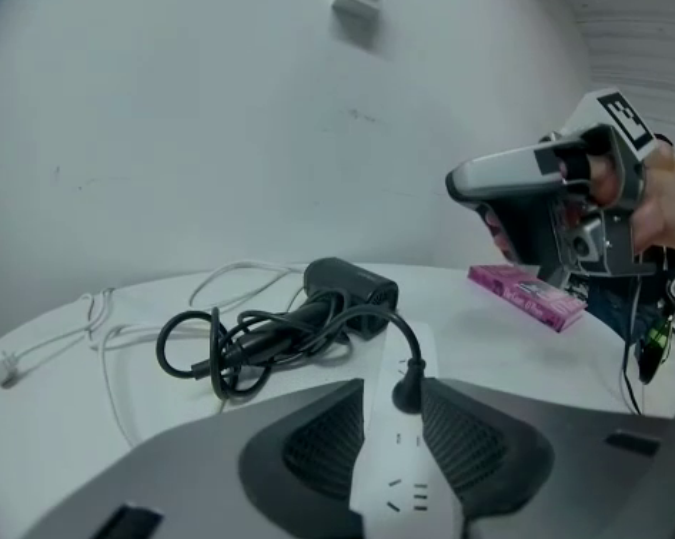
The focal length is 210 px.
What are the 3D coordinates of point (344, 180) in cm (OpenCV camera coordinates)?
(1.1, -18.5, 43.1)

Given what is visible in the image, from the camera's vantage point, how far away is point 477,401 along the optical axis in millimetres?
66

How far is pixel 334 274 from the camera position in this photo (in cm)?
26.5

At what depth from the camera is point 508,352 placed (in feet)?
0.696

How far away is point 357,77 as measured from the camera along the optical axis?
0.350 metres

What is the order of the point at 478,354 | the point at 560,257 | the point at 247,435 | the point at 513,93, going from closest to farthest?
the point at 247,435 → the point at 560,257 → the point at 478,354 → the point at 513,93

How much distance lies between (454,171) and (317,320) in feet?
0.586

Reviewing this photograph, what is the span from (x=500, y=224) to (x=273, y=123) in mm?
390

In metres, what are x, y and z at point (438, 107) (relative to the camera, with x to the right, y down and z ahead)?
(0.233, -0.414, 0.427)

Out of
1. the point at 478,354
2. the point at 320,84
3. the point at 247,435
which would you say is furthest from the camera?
the point at 320,84

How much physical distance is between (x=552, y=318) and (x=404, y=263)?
1.273 ft

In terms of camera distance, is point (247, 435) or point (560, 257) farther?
point (560, 257)

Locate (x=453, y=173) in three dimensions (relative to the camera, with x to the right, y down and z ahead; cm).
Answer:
(7.8, -6.9, 12.9)

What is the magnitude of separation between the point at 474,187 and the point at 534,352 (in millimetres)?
262

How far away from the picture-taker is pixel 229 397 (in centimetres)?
16.1

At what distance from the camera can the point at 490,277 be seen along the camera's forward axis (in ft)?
1.261

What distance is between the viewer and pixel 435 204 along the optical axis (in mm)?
541

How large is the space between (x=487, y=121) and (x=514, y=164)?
0.651 metres

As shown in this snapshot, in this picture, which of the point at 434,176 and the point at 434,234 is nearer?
the point at 434,176

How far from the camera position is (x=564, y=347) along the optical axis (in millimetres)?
203

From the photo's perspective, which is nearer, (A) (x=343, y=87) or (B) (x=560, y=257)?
(B) (x=560, y=257)

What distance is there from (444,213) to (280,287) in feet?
1.618

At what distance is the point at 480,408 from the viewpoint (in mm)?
61
